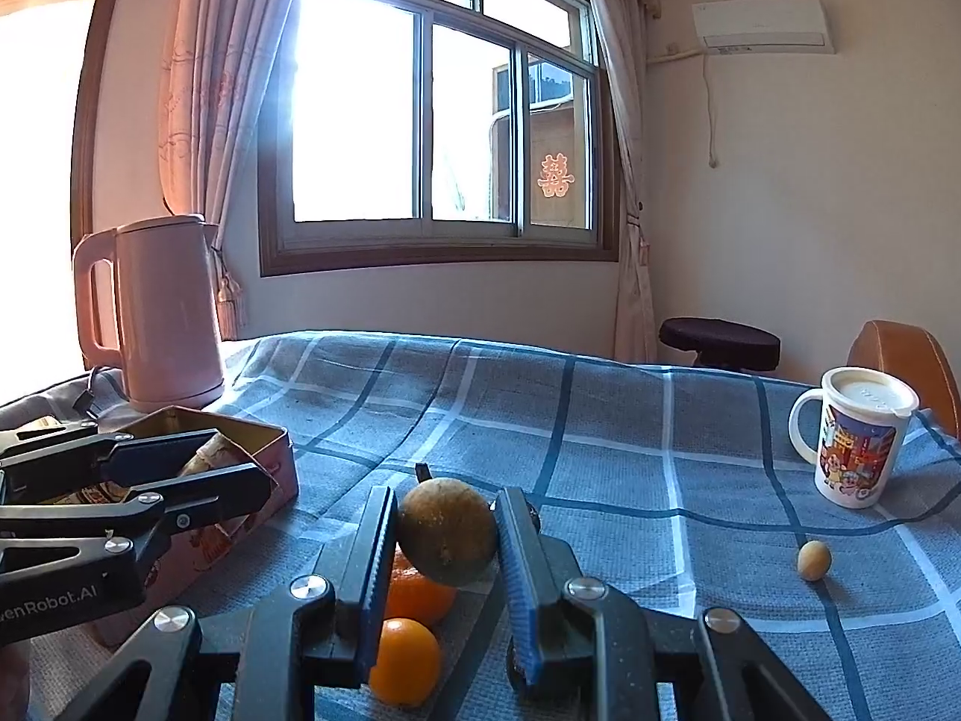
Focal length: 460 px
Operator: If the left half of the photo were blacked out, could you still see the part of the cloth at (679,492)?
Robot: yes
Operator: From the camera's view, which side of the small yellow round fruit at (815,559) should I push, right or left, to slide it toward the brownish round fruit at (446,522)?
Robot: right
Operator: Would light from a torch held at the small yellow round fruit at (815,559) have to travel left or right across the picture to reach the brownish round fruit at (446,522)?
Robot: left
